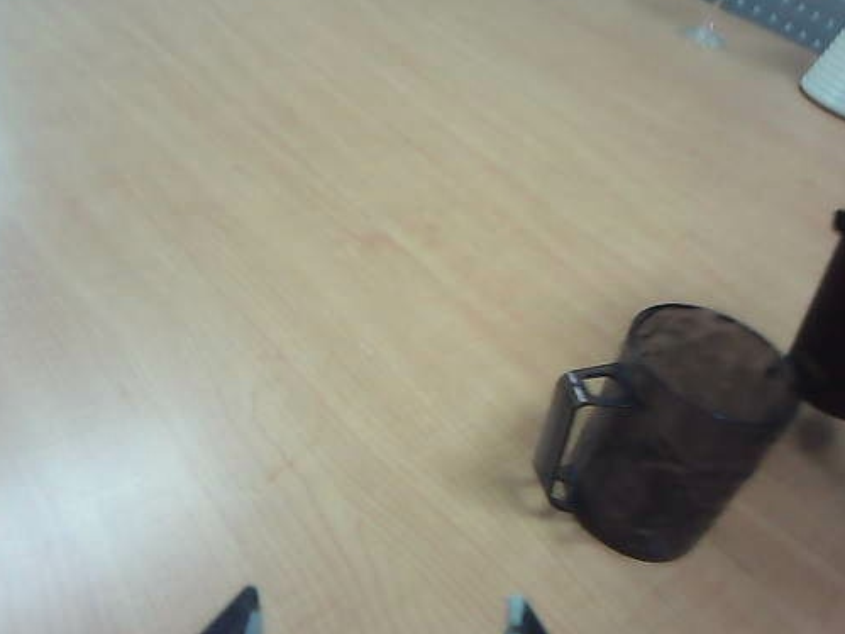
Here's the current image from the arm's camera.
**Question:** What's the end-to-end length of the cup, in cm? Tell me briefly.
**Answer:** The longest visible dimension of the cup is 11.9 centimetres.

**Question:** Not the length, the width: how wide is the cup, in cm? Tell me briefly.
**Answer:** The cup is approximately 8.2 centimetres in width.

